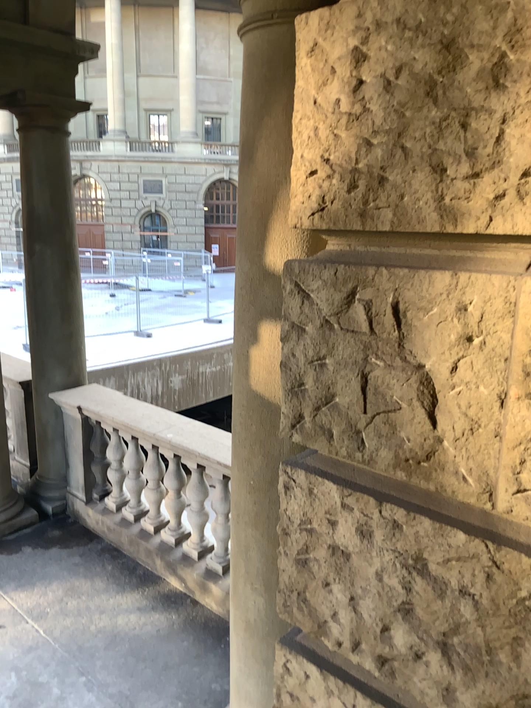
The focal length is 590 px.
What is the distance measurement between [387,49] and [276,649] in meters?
1.51

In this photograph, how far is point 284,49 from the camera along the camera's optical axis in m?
1.73

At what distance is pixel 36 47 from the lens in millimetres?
3986

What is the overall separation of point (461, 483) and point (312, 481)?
396 millimetres

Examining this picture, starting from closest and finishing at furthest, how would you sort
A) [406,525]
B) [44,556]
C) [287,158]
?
1. [406,525]
2. [287,158]
3. [44,556]

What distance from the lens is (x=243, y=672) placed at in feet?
7.37

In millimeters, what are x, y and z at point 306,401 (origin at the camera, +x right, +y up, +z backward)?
(100, -128, -1369)

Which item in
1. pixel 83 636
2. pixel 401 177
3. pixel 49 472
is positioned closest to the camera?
pixel 401 177

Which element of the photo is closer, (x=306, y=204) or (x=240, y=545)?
(x=306, y=204)

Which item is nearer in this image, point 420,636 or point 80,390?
point 420,636

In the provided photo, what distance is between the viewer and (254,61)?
1833 millimetres

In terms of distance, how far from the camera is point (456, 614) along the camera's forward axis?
47.2 inches

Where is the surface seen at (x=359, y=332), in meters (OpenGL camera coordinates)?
(0.20, 0.03, -1.25)

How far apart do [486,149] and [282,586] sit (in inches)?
46.1

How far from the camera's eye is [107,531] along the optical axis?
4184mm

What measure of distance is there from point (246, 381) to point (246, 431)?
0.61ft

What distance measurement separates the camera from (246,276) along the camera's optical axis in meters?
1.98

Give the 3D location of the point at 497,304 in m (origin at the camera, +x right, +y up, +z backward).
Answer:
(0.41, 0.07, -1.04)

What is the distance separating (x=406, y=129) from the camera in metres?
1.12

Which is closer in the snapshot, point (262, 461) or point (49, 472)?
point (262, 461)

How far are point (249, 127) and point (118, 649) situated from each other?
2.78 metres

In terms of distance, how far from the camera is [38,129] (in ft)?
13.6

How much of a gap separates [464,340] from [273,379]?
931 millimetres
